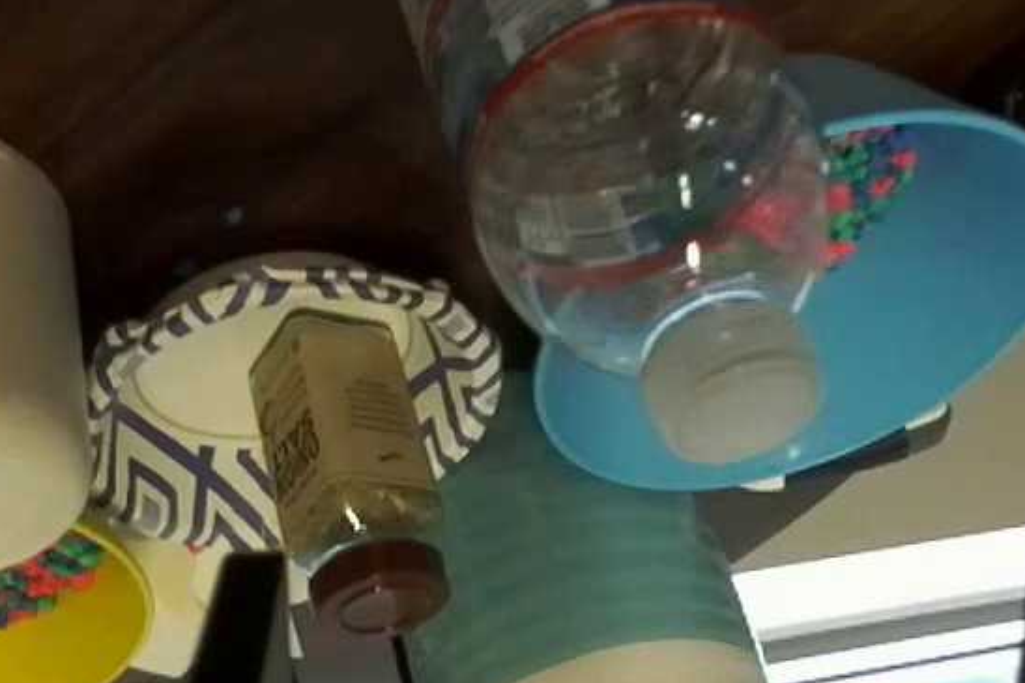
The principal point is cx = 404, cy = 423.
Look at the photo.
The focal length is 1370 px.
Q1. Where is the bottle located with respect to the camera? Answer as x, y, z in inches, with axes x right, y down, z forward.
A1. (1.5, -2.3, 9.7)

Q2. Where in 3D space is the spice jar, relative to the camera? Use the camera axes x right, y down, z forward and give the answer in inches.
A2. (-0.6, 0.4, 16.3)

